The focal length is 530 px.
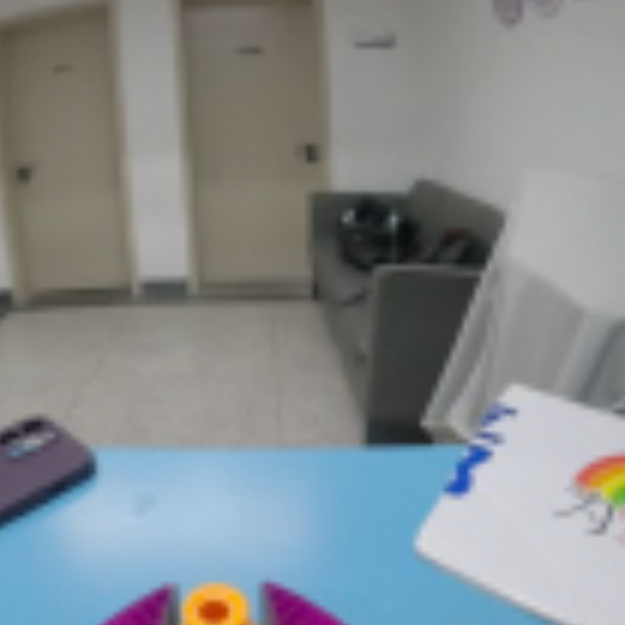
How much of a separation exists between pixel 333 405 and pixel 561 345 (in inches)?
58.76

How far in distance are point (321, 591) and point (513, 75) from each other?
7.878 ft

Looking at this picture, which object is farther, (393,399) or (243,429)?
(243,429)

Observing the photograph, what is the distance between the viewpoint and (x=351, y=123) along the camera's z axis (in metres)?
3.272

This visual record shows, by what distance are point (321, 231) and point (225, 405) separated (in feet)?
4.965

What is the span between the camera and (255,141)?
11.002ft

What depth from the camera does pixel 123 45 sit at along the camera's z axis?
2936mm

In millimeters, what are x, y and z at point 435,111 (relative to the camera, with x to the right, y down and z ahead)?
(802, -1251, 3035)

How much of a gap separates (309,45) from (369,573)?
3529 mm

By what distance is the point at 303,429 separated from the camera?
1.956 metres

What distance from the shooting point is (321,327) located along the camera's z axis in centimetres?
298.6

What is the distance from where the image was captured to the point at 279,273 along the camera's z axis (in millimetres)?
3647

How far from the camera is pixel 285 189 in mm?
3479

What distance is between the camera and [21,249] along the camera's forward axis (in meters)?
3.273

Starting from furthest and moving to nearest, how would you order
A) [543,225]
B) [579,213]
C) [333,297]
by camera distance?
[333,297] → [543,225] → [579,213]

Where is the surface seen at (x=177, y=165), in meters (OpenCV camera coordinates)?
(-0.829, -0.970, 3.232)

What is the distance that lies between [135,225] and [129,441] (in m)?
1.900

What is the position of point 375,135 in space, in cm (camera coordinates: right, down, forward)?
(44.8, -116.4, 331.0)

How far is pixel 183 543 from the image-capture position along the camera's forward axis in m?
0.253

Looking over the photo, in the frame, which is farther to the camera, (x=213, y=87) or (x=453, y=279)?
(x=213, y=87)

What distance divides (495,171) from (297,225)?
1.541 metres

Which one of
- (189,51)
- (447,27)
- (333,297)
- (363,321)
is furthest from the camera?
(189,51)

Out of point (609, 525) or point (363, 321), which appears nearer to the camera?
point (609, 525)
